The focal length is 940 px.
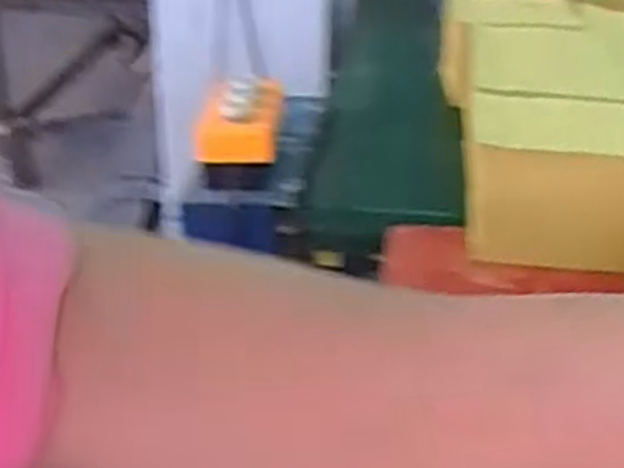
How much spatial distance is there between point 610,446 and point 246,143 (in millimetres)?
724

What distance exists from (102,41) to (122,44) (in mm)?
118

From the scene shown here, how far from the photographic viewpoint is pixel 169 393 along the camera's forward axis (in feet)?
0.983

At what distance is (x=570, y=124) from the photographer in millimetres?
942

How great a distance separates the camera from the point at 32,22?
8.778 feet

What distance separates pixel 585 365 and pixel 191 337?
12.7 cm

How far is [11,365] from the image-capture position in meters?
0.274

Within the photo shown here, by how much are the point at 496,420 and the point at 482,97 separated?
768mm

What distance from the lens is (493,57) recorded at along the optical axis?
121.2 centimetres

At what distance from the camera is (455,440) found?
256 millimetres

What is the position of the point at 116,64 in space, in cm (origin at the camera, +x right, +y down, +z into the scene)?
(-57.0, -49.3, 273.5)

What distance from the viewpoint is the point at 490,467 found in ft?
0.832

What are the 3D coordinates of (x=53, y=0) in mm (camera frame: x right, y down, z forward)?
(-701, -633, 2537)

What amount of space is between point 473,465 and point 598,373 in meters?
0.045

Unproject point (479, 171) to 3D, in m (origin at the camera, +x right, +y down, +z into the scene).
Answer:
(0.163, -0.061, 0.910)

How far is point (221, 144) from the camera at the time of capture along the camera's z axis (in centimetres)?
94.0

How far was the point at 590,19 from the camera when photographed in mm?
1224
